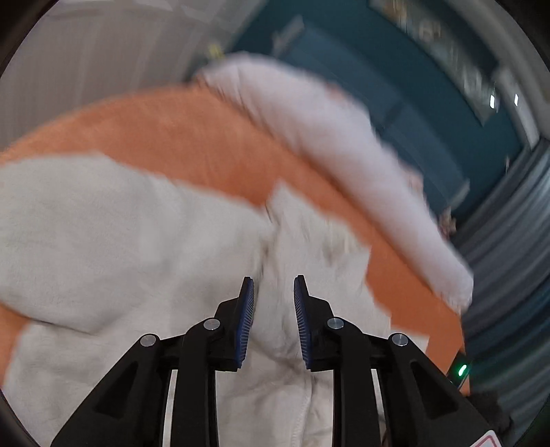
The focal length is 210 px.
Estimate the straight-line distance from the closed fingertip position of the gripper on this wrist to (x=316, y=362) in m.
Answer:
0.068

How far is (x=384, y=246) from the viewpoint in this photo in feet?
2.104

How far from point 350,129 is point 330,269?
53.7 centimetres

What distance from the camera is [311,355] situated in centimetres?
6.7

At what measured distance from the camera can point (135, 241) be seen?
164 mm

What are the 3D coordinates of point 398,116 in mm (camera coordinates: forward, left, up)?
(1206, -904, 845)

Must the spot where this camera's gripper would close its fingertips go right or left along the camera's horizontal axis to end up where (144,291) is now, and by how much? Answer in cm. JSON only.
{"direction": "left", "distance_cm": 11.8}

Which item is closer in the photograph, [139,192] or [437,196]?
[139,192]

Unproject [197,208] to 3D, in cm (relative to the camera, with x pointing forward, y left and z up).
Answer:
(23.8, 9.5, 2.6)

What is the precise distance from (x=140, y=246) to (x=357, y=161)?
0.667 metres

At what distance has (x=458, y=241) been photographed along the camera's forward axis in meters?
1.503

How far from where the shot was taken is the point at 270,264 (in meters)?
0.251

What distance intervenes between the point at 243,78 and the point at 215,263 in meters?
0.690

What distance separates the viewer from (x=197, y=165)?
354 mm

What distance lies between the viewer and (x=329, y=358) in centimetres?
6.5

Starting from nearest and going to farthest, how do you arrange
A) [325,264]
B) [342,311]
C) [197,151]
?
[342,311] < [325,264] < [197,151]

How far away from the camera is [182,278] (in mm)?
185

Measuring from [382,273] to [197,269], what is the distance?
18.96 inches

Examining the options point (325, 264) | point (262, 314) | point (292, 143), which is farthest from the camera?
point (292, 143)

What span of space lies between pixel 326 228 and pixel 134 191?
29.0 centimetres

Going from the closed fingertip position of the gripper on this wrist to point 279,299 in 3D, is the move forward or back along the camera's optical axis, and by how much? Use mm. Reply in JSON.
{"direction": "forward", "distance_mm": 93}

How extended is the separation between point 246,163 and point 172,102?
11.26 inches

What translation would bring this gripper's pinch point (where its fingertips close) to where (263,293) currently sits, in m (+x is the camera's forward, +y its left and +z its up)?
(0.090, 0.014, -0.033)

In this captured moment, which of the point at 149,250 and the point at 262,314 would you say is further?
the point at 262,314

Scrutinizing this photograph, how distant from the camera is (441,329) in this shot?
0.559m

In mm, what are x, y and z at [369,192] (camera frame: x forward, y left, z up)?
(674, -318, 132)

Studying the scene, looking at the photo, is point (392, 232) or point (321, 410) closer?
point (321, 410)
